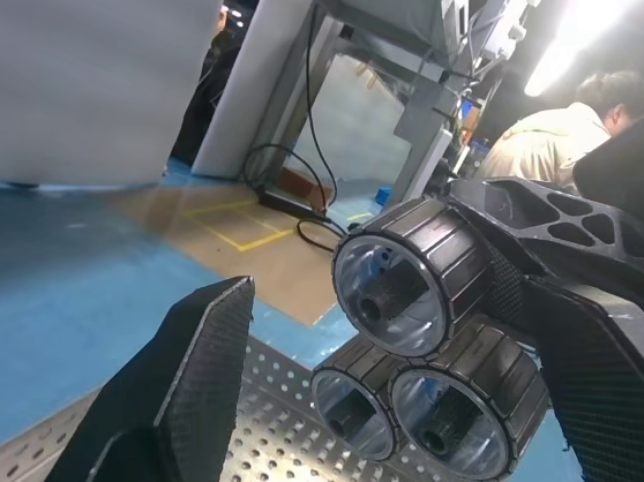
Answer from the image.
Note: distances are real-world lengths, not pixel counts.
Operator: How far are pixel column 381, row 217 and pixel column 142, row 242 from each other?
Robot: 51.2 centimetres.
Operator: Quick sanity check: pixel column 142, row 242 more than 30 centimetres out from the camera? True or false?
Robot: True.
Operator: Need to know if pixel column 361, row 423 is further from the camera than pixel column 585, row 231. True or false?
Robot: True.
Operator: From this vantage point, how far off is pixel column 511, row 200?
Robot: 12.0 centimetres.
